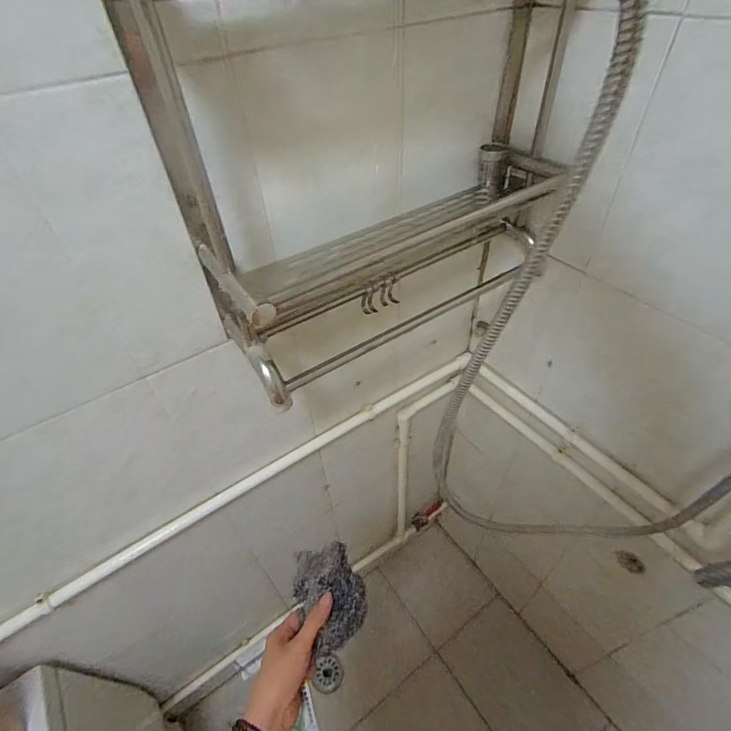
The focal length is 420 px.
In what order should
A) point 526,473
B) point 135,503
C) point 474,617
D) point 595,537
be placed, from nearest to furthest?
point 135,503 < point 595,537 < point 526,473 < point 474,617

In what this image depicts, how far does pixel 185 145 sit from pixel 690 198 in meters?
0.535

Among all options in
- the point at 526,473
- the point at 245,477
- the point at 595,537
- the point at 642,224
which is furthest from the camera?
the point at 526,473

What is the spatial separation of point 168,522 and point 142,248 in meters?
0.457

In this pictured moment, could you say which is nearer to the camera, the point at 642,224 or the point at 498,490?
the point at 642,224

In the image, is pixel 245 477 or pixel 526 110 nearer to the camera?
pixel 526 110

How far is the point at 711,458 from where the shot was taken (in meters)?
0.571

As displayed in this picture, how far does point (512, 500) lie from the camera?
40.04 inches

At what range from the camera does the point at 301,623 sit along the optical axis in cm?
48.9

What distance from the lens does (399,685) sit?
1.276m

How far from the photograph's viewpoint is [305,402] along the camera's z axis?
725 mm

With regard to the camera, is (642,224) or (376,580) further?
(376,580)

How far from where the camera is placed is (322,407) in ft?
2.475

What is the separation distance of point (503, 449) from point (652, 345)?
445mm

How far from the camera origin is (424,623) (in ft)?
4.424

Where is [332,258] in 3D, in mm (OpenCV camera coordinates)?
(-40, -131, 511)

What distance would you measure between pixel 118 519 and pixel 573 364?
0.769 meters

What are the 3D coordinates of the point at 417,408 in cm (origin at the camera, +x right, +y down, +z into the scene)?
(11.5, 9.5, 92.7)

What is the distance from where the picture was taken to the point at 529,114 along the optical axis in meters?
0.571

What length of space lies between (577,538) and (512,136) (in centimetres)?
79.8

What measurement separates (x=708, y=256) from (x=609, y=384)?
0.251 m

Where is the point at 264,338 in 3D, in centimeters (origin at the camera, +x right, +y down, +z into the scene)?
(-12.2, -3.2, 50.2)

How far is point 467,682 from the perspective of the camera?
49.46 inches
